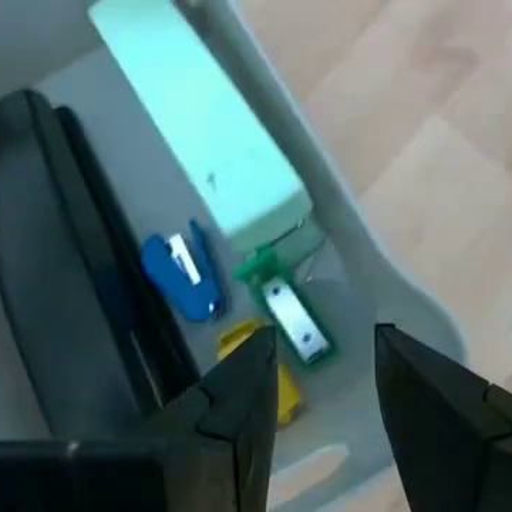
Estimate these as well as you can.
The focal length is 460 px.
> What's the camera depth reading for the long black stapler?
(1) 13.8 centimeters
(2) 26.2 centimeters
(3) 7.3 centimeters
1
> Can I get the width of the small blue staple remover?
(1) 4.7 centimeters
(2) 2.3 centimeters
2
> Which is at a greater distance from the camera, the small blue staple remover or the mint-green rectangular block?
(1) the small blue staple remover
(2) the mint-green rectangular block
1
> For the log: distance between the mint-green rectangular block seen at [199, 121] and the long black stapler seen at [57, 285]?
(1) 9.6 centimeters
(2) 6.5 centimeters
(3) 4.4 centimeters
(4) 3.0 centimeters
2
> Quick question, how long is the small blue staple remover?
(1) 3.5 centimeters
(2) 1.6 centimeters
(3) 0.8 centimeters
1
